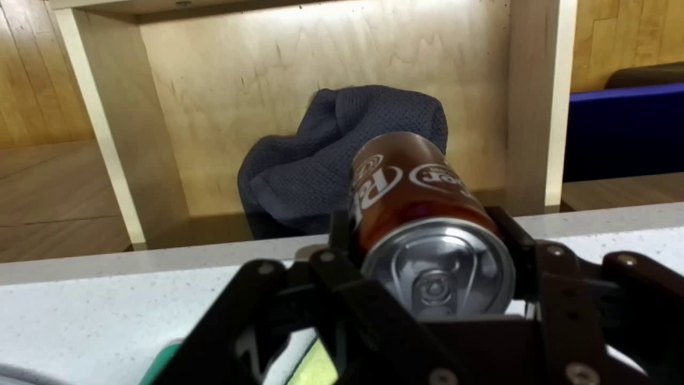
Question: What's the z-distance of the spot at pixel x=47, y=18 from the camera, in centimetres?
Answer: About 106.6 centimetres.

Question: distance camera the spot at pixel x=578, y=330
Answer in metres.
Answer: About 0.084 metres.

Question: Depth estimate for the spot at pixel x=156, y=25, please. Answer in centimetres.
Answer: About 36.8 centimetres.

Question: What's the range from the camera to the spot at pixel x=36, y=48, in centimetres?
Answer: About 109.3 centimetres.

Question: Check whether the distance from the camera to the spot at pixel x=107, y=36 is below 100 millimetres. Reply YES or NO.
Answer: NO.

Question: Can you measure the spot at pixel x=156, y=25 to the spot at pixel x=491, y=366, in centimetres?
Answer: About 40.2 centimetres.

